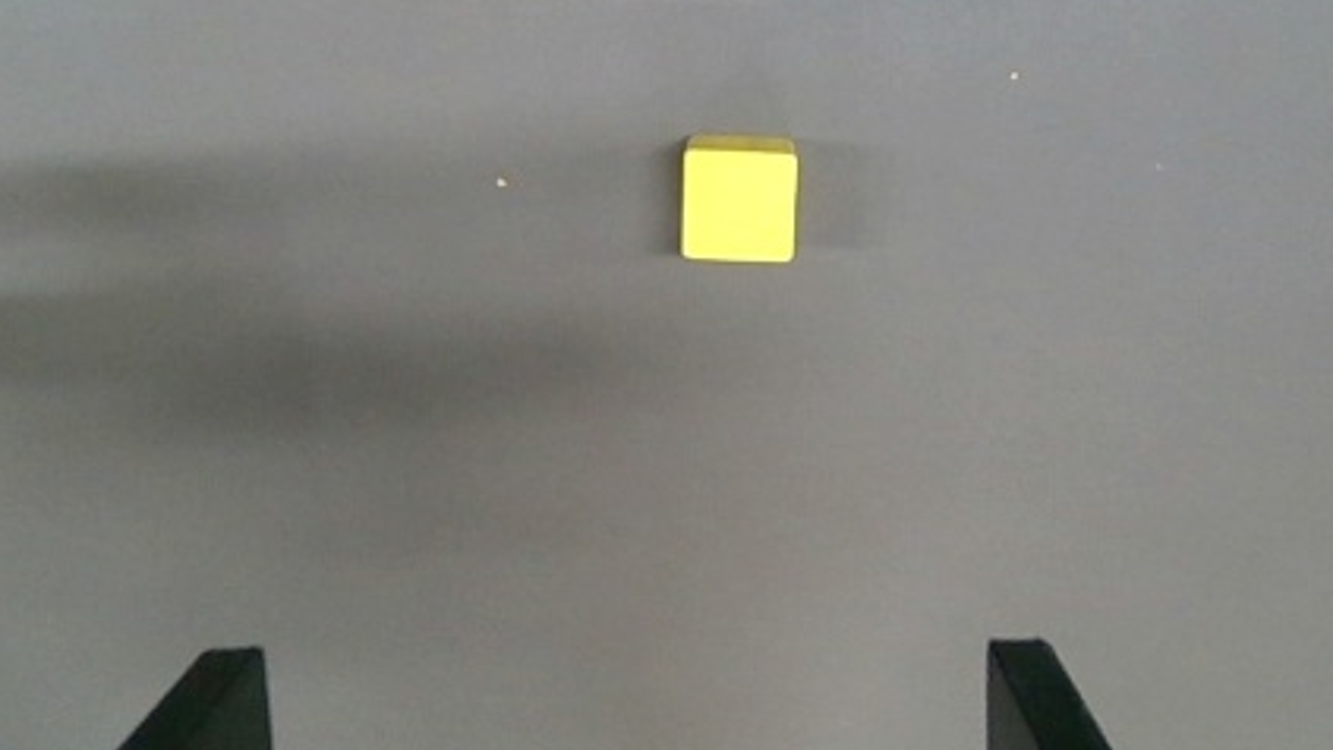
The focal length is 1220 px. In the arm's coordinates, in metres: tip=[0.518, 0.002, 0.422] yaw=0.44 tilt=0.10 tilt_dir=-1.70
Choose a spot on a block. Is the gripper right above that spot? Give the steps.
Block: at (735, 203)
Where the gripper would land: (723, 187)
Error right in the image: about 0.005 m
Error up in the image: about -0.007 m
Image right, in the arm's axes = (cos(yaw), sin(yaw)) = (cos(0.44), sin(0.44)) = (0.905, 0.426)
Image up, in the arm's axes = (-sin(yaw), cos(yaw)) = (-0.426, 0.905)
Move = error right * image right + error up * image up = 0.005 * (0.905, 0.426) + (-0.007) * (-0.426, 0.905) = (0.008, -0.004) m
Target = tip + move = (0.518, 0.002) + (0.008, -0.004) = (0.526, -0.002) m
Distance to move = sqrt(0.008^2 + (-0.004)^2) = 0.009 m
Lined up (within 0.02 m)? 0.009 < 0.02, so yes
